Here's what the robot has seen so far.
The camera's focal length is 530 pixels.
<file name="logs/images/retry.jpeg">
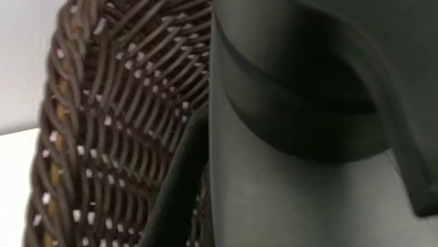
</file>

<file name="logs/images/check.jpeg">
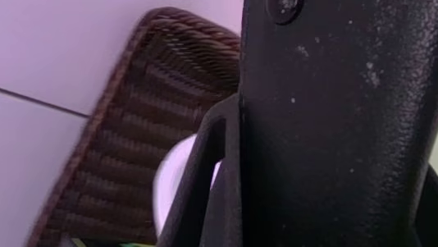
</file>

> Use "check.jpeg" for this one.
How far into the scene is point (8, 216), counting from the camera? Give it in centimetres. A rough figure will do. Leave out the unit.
46
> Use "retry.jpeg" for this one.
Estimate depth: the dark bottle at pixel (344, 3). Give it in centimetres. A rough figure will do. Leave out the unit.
5
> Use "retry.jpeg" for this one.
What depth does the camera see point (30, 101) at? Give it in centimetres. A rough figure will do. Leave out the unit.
32
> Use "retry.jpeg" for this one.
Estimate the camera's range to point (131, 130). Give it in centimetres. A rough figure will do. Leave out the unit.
21
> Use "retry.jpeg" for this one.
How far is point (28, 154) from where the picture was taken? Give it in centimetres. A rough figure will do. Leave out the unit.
34
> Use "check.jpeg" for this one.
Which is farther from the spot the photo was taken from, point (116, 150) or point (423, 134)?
point (116, 150)
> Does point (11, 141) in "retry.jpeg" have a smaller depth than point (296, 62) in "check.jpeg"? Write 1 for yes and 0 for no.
0
